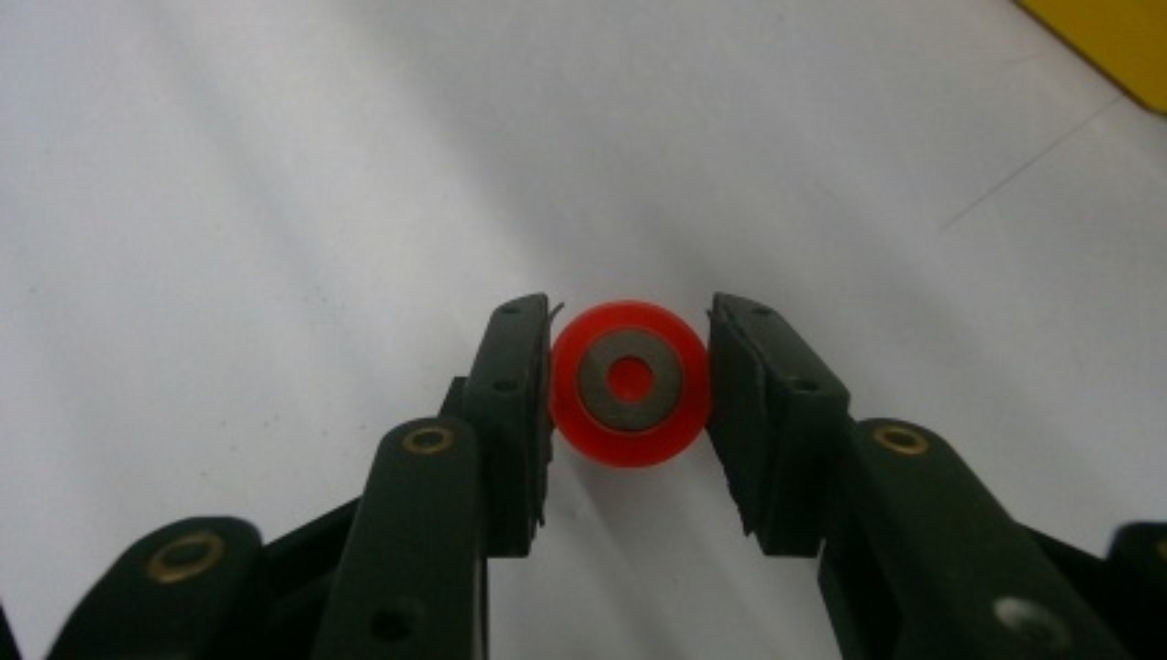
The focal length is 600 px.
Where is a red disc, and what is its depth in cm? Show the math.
Pixel: (617, 446)
Endpoints: (630, 301), (630, 466)
Apparent span = 466 − 301 = 165 px
Actual span ≈ 2.4 cm
Distance = focal length × actual span ÷ apparent span = 600 × 2.4 ÷ 165 = 8.7 cm
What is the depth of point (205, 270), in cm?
13.8
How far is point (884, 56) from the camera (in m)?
0.155
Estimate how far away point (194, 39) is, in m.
0.158
